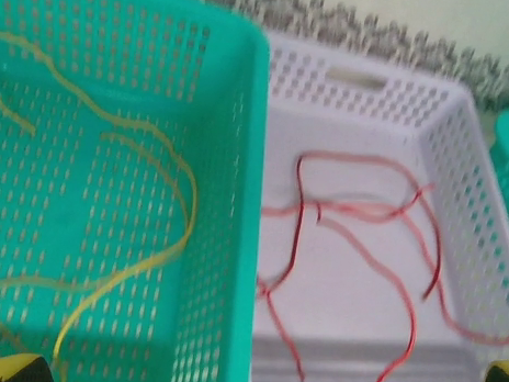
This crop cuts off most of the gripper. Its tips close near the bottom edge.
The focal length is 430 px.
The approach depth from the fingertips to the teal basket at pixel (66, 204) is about 25.0 centimeters.
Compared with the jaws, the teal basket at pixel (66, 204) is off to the left.
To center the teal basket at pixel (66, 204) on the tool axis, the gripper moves 16.2 centimeters to the left and 6.9 centimeters down.
